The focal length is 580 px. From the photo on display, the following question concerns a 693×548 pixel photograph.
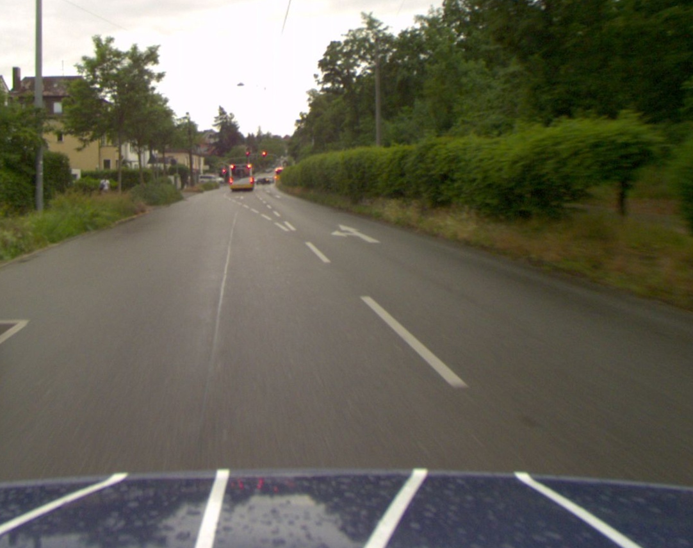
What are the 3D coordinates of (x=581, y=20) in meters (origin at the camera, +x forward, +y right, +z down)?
(18.15, 6.77, -7.56)

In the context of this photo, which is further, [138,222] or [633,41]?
[138,222]

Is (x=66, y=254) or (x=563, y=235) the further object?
(x=66, y=254)

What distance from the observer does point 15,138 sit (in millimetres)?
19984

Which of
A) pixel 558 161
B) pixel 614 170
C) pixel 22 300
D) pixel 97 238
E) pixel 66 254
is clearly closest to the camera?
pixel 22 300

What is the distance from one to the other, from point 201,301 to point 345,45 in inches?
1968

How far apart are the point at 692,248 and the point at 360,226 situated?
39.3ft

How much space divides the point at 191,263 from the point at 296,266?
6.67 feet

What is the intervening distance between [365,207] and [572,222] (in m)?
13.9

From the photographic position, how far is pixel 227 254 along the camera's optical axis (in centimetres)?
1212

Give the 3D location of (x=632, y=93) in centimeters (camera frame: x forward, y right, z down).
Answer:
(2487, 1085, -722)

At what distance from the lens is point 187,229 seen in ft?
57.7

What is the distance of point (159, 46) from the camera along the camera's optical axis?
23431 millimetres

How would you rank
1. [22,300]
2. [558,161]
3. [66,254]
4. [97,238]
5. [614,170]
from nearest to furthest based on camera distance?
[22,300] → [614,170] → [558,161] → [66,254] → [97,238]

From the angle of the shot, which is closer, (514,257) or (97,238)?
(514,257)

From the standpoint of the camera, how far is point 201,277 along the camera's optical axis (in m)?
9.47

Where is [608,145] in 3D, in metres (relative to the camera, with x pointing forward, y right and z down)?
(8.90, 3.52, -1.84)

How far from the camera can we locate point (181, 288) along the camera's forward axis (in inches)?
341

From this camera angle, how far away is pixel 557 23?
18945 mm

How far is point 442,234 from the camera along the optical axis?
15042 millimetres

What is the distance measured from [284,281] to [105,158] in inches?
2136

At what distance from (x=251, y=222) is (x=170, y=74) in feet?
30.7

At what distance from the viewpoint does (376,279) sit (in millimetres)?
9655
